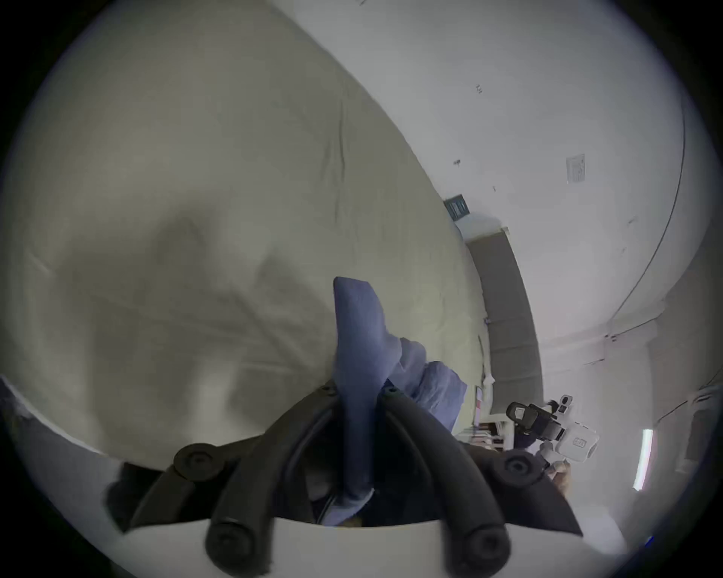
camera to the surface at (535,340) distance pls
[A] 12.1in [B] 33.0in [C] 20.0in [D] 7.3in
[B] 33.0in
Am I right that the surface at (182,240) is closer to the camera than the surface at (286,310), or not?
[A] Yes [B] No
[A] Yes
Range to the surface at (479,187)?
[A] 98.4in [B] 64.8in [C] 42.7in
[C] 42.7in
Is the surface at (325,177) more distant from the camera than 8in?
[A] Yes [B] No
[A] Yes
